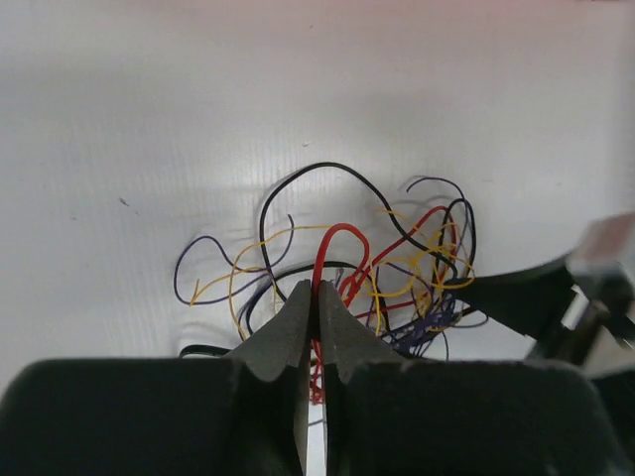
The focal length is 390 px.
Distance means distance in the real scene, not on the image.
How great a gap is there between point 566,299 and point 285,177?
210mm

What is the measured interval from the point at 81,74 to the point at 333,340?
249 millimetres

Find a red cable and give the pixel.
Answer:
(339, 227)

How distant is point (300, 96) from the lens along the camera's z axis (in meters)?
0.279

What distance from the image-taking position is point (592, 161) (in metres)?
0.368

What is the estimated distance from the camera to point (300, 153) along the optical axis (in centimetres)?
28.7

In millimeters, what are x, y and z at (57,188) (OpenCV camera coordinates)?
(-169, -36, 248)

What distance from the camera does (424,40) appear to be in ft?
0.973

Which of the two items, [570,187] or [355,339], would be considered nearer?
[355,339]

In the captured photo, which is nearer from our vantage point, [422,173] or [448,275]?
[422,173]

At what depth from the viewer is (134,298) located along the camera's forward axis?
0.900 ft

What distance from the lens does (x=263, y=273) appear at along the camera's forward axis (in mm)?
297

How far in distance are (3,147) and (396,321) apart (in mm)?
308

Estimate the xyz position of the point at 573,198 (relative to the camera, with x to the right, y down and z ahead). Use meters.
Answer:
(0.244, -0.044, 0.371)

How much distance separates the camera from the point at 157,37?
0.246 m

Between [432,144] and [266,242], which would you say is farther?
[432,144]

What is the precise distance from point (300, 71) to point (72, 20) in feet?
0.467

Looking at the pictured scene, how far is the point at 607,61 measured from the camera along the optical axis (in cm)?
35.0
